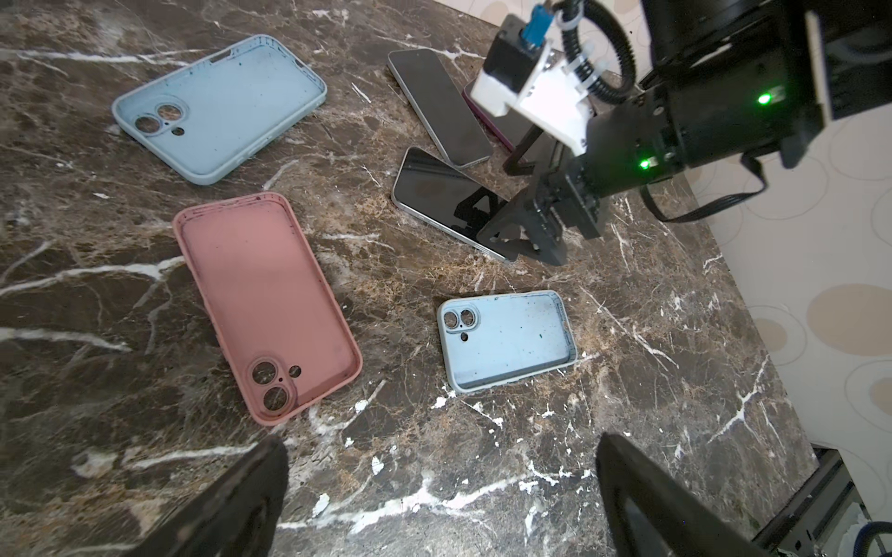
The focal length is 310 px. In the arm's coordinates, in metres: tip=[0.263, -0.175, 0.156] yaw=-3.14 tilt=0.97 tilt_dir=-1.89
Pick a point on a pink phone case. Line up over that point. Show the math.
Pink phone case: at (265, 304)
Where the gripper would land: (348, 445)
Offset right in the image: about -0.068 m
Offset up in the image: about 0.084 m
Image right, in the arm's axes = (cos(yaw), sin(yaw)) = (cos(-3.14), sin(-3.14)) = (-1.000, -0.002)
Image up, in the arm's axes = (-sin(yaw), cos(yaw)) = (0.002, -1.000)
Move = offset right * image right + offset up * image up = -0.068 * (-1.000, -0.002) + 0.084 * (0.002, -1.000) = (0.068, -0.084) m
Goal = tip + move = (0.263, -0.175) + (0.068, -0.084) = (0.331, -0.259) m
Length of the move = sqrt(0.068^2 + (-0.084)^2) = 0.108 m
Already lined up (within 0.02 m)? 0.108 >= 0.02, so no
